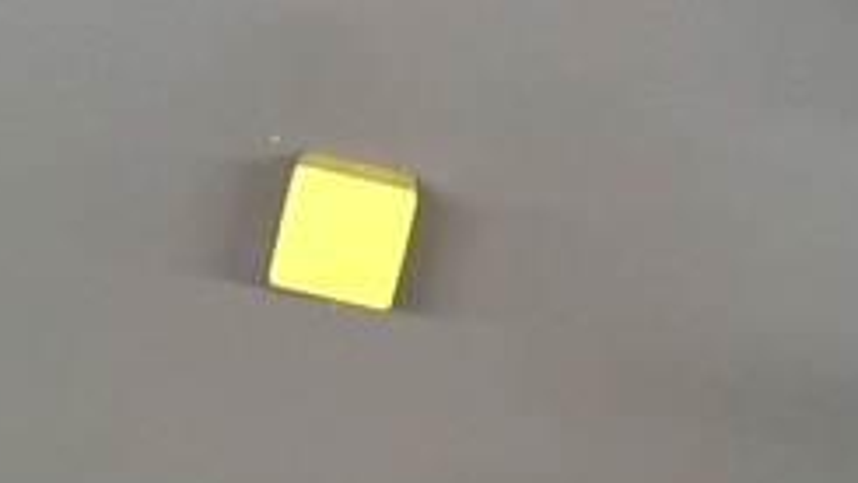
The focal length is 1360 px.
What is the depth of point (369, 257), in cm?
52.6
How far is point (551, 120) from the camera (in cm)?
57.3
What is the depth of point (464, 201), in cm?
57.8
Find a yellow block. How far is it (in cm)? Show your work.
Location: (348, 211)
Edge pixels: (329, 296), (361, 167)
Span in the image = sqrt((361 - 329)^2 + (296 - 167)^2) = 133 px
Actual span ≈ 5.2 cm
Distance from the camera = focal length * actual span / span in the image = 1360 * 5.2 / 133 = 53.2 cm
